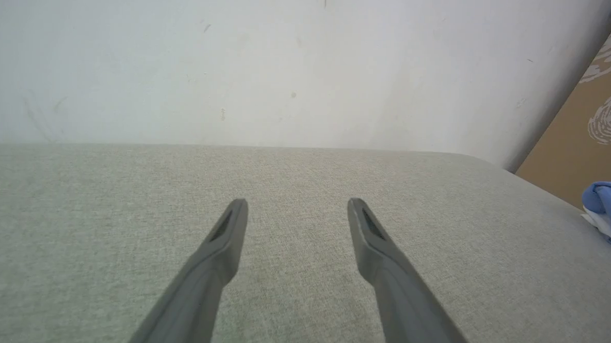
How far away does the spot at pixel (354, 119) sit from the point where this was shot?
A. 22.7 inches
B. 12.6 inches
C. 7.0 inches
A
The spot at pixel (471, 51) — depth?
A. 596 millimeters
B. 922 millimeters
A
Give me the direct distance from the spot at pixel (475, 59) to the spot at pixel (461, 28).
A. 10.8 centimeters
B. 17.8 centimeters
A
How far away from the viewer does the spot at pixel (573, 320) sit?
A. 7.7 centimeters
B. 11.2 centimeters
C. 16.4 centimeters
C
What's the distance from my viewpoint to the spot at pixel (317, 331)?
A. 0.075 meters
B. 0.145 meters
B
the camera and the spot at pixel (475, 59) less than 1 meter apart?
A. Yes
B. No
A
